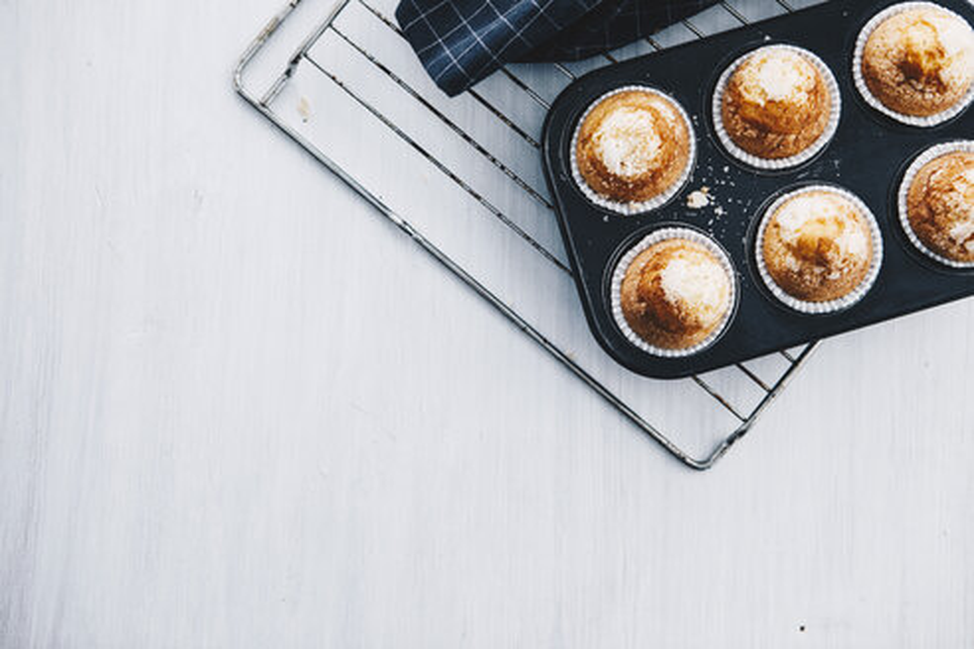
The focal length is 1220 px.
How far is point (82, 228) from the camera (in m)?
0.748
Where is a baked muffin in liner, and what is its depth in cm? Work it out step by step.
Pixel: (826, 303)
Edges: (759, 266), (881, 244)
Size in the image = √((881 - 759)² + (266 - 244)²) = 124 px
Actual size ≈ 6.8 cm
Depth = focal length · actual size / size in the image = 1220 · 6.8 / 124 = 66.9 cm
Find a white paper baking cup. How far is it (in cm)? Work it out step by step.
Pixel: (656, 198)
Edges: (600, 206), (678, 101)
Size in the image = √((678 - 600)² + (206 - 101)²) = 131 px
Actual size ≈ 7.1 cm
Depth = focal length · actual size / size in the image = 1220 · 7.1 / 131 = 66.1 cm
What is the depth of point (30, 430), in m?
0.745
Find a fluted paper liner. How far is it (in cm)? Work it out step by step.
Pixel: (646, 246)
Edges: (646, 351), (697, 232)
Size in the image = √((697 - 646)² + (351 - 232)²) = 129 px
Actual size ≈ 7.1 cm
Depth = focal length · actual size / size in the image = 1220 · 7.1 / 129 = 67.1 cm
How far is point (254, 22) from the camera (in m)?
0.739
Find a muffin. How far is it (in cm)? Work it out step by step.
Pixel: (634, 149)
Edges: (590, 196), (676, 103)
Size in the image = √((676 - 590)² + (196 - 103)²) = 127 px
Actual size ≈ 6.8 cm
Depth = focal length · actual size / size in the image = 1220 · 6.8 / 127 = 65.3 cm
